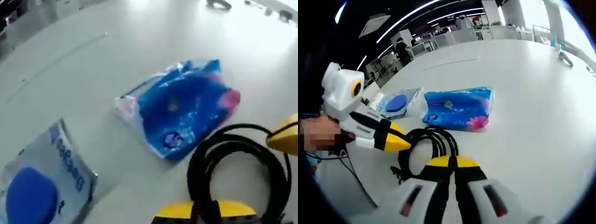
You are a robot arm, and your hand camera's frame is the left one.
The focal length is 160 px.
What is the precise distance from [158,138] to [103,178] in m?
0.069

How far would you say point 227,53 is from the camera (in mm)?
275

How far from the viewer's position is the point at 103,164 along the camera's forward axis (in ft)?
0.500

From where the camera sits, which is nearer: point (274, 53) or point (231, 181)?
point (231, 181)

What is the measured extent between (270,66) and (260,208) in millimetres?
292

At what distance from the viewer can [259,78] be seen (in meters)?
0.224

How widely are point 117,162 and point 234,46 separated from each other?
0.328 m

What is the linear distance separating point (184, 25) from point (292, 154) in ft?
1.291

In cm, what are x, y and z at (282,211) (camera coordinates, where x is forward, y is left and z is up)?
(9.0, -12.3, -9.7)

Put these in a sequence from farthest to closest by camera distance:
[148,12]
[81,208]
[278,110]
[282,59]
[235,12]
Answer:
[235,12] > [148,12] > [282,59] > [278,110] > [81,208]

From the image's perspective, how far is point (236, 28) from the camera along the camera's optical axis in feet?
1.279

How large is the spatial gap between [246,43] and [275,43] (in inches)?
6.13

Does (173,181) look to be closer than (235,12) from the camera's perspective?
Yes

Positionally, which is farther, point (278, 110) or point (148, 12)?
point (148, 12)

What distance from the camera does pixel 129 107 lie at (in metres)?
0.167

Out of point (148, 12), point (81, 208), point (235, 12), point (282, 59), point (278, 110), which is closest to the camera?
point (81, 208)

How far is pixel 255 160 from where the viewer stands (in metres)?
0.134

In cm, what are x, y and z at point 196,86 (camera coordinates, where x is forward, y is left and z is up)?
(18.4, -5.6, 3.1)

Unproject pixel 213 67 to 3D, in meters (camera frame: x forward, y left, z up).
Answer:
(0.188, -0.079, 0.060)

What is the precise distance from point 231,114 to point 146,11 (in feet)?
1.579

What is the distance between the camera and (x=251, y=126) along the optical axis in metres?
0.161

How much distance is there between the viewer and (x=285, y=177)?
10.6cm

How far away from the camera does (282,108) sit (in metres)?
0.178
